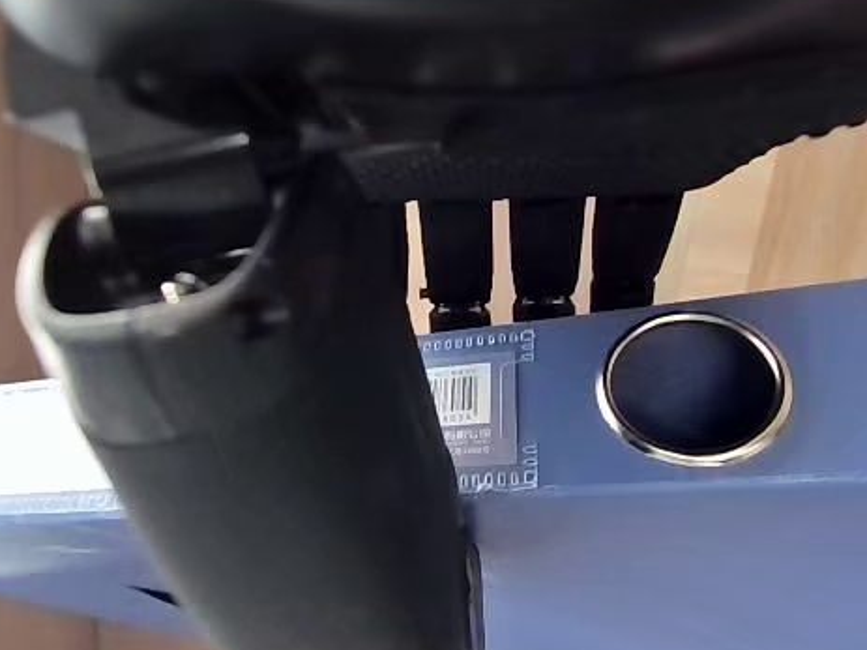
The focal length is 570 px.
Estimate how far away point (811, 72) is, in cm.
5.2
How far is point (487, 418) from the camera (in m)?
0.10
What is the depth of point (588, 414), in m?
0.09
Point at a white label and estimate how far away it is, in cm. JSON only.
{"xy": [459, 388], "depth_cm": 10.2}
